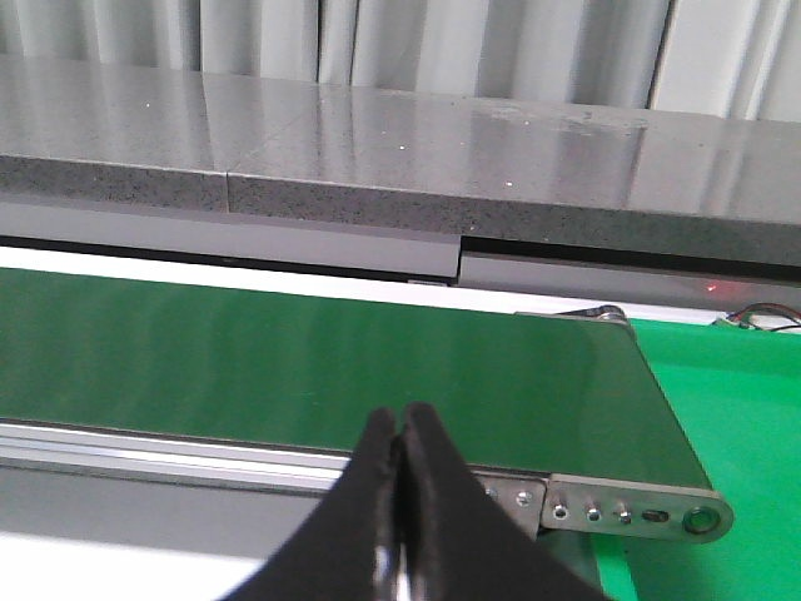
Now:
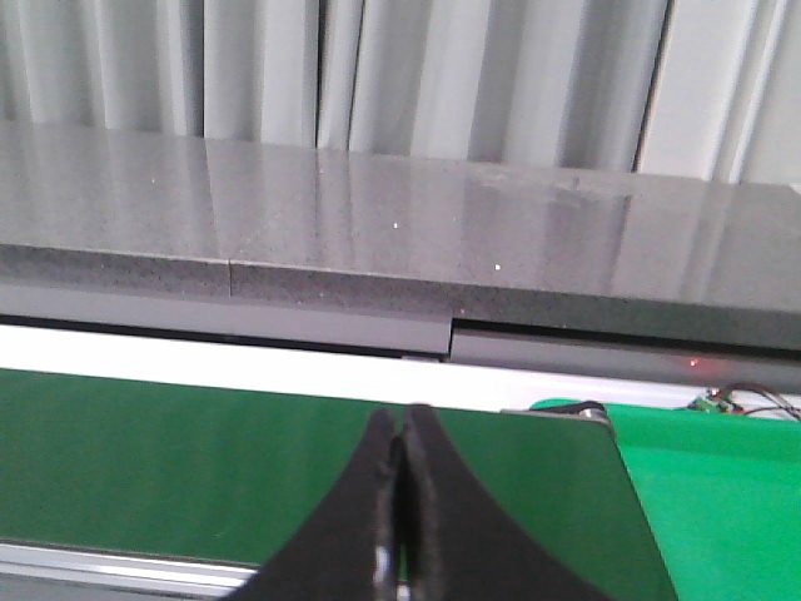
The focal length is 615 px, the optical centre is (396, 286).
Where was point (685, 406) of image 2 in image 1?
[706, 325]
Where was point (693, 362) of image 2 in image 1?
[713, 285]
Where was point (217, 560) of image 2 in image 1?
[215, 440]
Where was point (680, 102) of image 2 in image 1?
[697, 33]
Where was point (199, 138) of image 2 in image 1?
[196, 72]
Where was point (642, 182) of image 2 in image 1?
[657, 117]
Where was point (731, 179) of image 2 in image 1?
[748, 117]
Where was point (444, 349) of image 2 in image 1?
[453, 273]
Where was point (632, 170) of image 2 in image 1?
[646, 108]
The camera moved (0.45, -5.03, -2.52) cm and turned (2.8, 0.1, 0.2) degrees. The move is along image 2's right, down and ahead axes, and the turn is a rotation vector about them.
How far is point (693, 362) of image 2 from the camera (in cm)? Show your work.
In image 1: (713, 285)
Lens distortion: small
Without the rotation = (713, 285) rotated by (-2.8, -0.1, -0.2) degrees = (712, 314)
Disparity in y = 314 − 362 = -48 px
Pixels from centre = 314 − 286 = 28 px
Depth = (focal length × move down − pixels from centre × move ahead) ÷ disparity = (615 × (-5.03) − 28 × (-2.52)) ÷ (-48) = (-3093.45 − (-70.56)) ÷ (-48) = -3022.89 ÷ (-48) = 63.0 cm
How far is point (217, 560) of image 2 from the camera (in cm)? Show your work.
In image 1: (215, 440)
Lens distortion: small
Without the rotation = (215, 440) rotated by (-2.8, -0.1, -0.2) degrees = (212, 473)
Disparity in y = 473 − 560 = -87 px
Pixels from centre = 473 − 286 = 187 px
Depth = (focal length × move down − pixels from centre × move ahead) ÷ disparity = (615 × (-5.03) − 187 × (-2.52)) ÷ (-87) = (-3093.45 − (-471.24)) ÷ (-87) = -2622.21 ÷ (-87) = 30.1 cm
